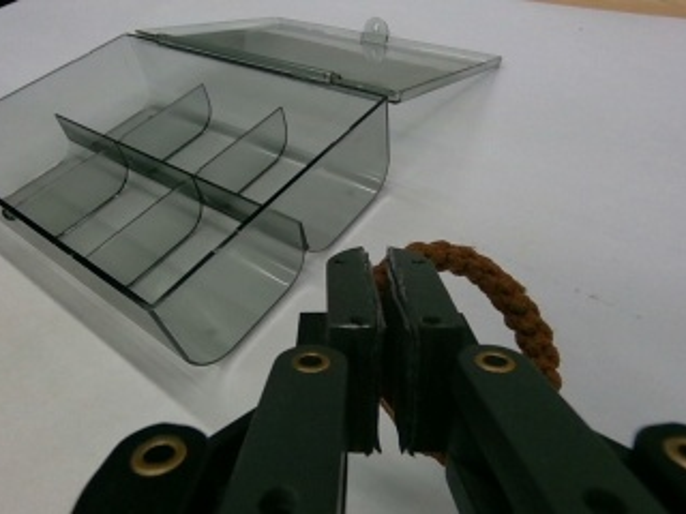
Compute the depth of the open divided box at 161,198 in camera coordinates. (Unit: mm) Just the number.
223

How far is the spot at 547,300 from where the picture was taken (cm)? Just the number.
16.6

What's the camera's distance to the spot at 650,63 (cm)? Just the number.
25.8

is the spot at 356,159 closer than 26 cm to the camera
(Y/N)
Y

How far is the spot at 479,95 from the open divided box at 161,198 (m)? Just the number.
0.178

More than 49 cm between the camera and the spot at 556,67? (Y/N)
N

